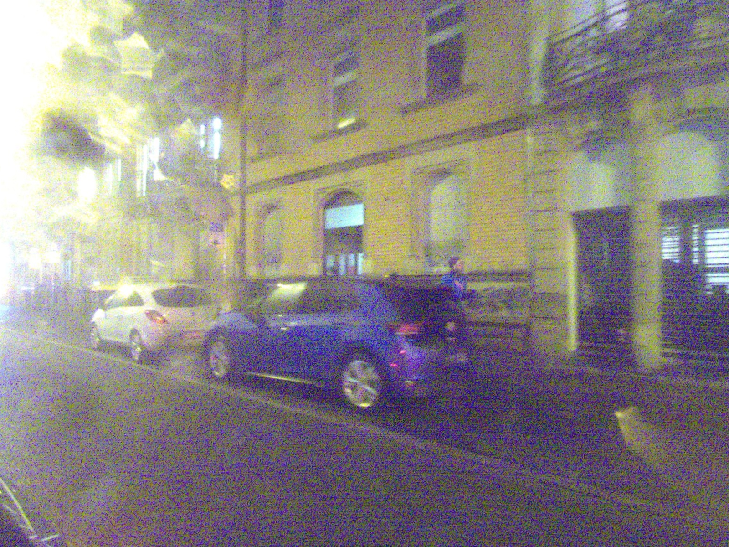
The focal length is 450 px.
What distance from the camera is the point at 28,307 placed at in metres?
26.8

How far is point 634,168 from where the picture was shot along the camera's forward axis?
22.3 feet

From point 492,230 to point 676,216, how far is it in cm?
277

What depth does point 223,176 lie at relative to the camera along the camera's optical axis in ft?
46.4

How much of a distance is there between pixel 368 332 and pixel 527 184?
14.5 ft

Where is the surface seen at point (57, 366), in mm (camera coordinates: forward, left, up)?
(8449, 5621, -1656)

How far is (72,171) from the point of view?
81.6 feet

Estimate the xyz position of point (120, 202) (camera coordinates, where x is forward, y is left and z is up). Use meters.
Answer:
(18.44, 9.78, 2.76)

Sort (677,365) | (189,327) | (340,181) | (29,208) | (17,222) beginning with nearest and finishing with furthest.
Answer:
(677,365) < (189,327) < (340,181) < (29,208) < (17,222)

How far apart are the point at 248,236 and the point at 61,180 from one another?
19.5m

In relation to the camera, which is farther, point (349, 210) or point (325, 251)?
point (349, 210)

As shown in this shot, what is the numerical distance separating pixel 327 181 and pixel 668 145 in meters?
7.07

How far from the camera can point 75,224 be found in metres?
24.4

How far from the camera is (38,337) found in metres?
13.7

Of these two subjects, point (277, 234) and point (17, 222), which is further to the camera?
point (17, 222)

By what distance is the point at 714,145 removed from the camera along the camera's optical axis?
615 centimetres

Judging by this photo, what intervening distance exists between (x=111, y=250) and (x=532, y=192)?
19.5 m

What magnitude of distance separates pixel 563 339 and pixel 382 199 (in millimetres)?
4680

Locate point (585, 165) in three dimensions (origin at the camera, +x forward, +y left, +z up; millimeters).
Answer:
(7296, -3586, 1708)

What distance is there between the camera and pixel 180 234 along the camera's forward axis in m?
15.4

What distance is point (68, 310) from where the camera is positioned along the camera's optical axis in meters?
24.4

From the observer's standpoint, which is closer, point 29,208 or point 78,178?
point 78,178

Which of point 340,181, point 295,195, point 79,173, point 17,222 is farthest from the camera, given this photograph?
point 17,222
